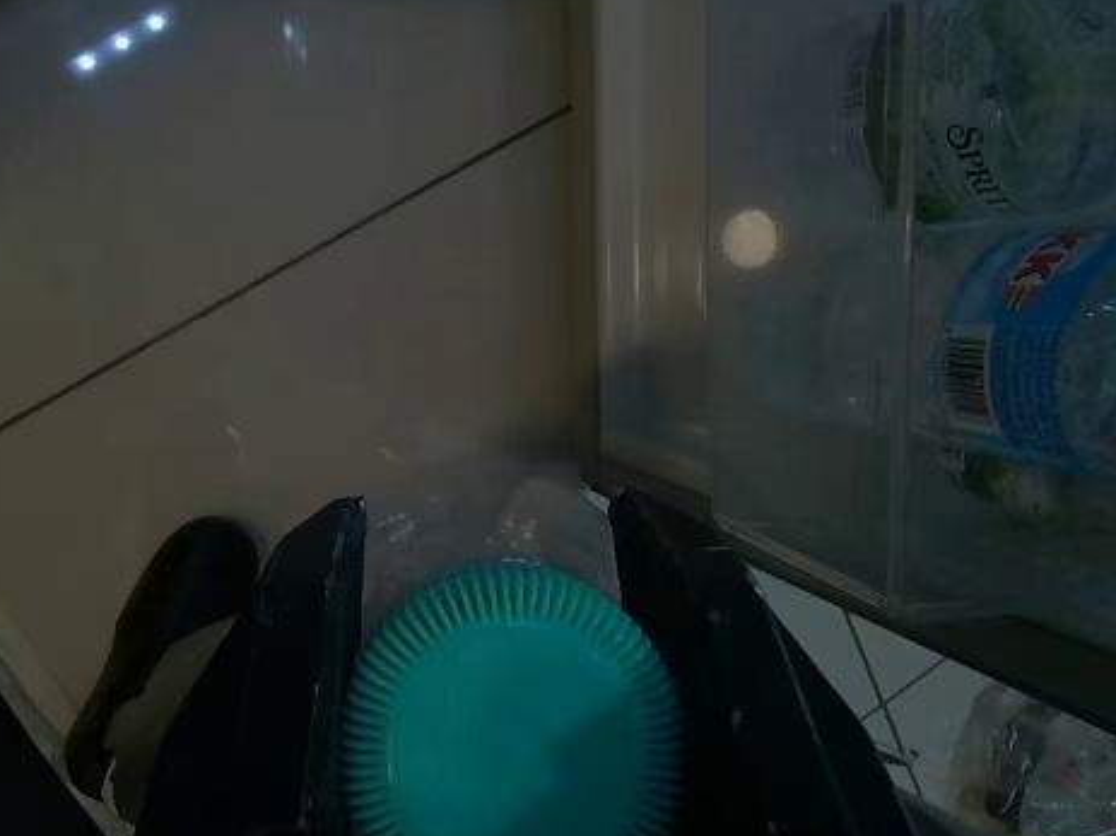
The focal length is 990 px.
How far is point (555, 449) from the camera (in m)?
0.732
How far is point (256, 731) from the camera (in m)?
0.074
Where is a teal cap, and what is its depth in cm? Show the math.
Location: (512, 750)
Opposite edges: (348, 740), (678, 740)
Span in the image = 678 − 348 = 330 px
Real span ≈ 2.7 cm
Depth = focal length × real span ÷ span in the image = 990 × 2.7 ÷ 330 = 8.1 cm
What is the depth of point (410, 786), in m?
0.079
